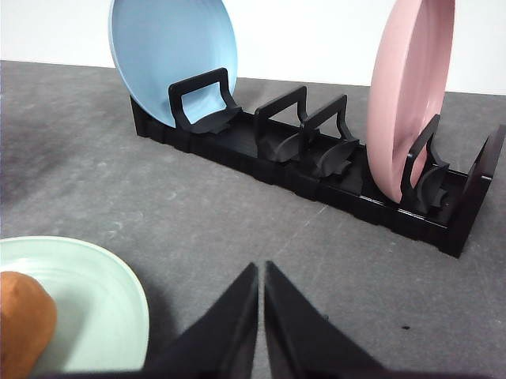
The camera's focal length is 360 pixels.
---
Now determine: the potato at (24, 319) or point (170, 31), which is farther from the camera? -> Between point (170, 31) and the potato at (24, 319), the one that lies farther from the camera is point (170, 31).
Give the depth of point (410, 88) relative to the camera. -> Point (410, 88) lies at roughly 355 millimeters from the camera.
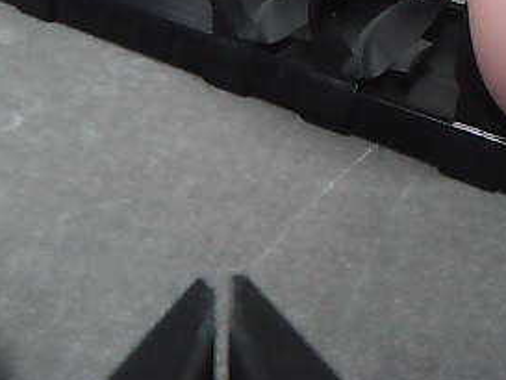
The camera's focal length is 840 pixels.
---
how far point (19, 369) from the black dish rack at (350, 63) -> Taking depth into account, point (19, 369) and the black dish rack at (350, 63) are 187 millimeters apart.
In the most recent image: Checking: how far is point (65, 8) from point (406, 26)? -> Going straight from point (65, 8) to point (406, 26) covers 174 millimeters.
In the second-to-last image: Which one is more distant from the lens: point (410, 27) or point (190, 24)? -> Between point (410, 27) and point (190, 24), the more distant from the lens is point (190, 24).
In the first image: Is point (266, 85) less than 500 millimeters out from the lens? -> no
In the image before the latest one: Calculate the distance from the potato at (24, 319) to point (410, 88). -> The Euclidean distance from the potato at (24, 319) to point (410, 88) measures 362 millimeters.
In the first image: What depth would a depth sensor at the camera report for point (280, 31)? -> Judging by eye, point (280, 31) is 656 millimeters from the camera.
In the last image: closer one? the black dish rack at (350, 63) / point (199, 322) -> Between the black dish rack at (350, 63) and point (199, 322), the one that comes first in depth is point (199, 322).
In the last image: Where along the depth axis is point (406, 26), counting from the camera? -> The scene depth at point (406, 26) is 403 millimeters.
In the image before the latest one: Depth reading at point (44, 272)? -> The distance from the camera to point (44, 272) is 264 millimeters.
